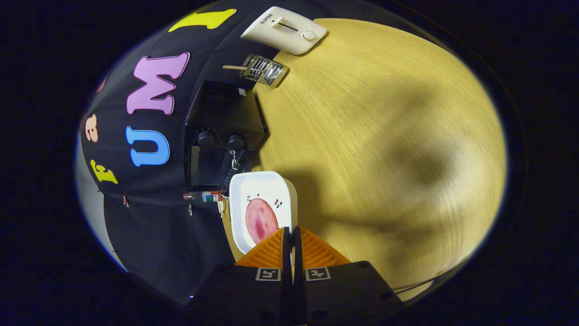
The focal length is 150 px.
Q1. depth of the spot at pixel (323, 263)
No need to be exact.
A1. 75 mm

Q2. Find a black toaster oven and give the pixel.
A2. (217, 117)

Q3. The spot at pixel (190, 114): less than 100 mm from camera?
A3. no

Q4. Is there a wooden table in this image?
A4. yes

